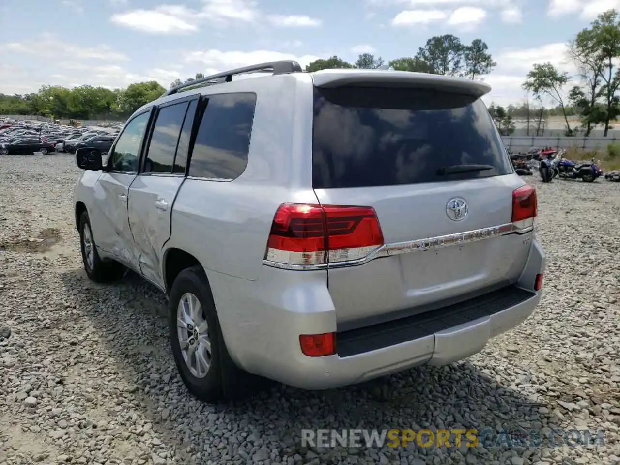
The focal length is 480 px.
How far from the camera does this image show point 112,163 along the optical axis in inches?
180

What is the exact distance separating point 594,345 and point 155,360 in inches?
140

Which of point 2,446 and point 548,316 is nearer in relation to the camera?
point 2,446

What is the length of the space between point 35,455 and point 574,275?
18.9ft

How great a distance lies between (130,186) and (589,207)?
11.7m

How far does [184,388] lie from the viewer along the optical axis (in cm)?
328

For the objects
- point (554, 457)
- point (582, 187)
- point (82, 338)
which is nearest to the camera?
point (554, 457)

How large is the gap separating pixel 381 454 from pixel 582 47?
6169 centimetres

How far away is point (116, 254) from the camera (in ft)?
14.9

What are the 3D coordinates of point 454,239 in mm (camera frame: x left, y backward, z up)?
(-759, -2537, -37)

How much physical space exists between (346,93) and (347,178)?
482 millimetres

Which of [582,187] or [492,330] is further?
[582,187]

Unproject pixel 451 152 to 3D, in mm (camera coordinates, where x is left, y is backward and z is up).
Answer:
(-807, -2744, 454)

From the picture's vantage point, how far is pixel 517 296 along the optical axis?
2.95 m

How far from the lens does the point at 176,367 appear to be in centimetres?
336

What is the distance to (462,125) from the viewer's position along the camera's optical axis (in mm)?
2846

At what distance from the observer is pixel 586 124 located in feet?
171

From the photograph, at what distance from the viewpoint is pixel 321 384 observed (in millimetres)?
2279

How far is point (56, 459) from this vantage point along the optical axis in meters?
2.61

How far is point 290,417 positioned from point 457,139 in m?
1.94

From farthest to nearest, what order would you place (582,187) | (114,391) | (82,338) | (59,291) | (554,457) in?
1. (582,187)
2. (59,291)
3. (82,338)
4. (114,391)
5. (554,457)

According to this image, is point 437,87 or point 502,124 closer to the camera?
point 437,87

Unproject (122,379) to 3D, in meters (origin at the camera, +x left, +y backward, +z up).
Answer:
(1.34, -3.44, -1.05)
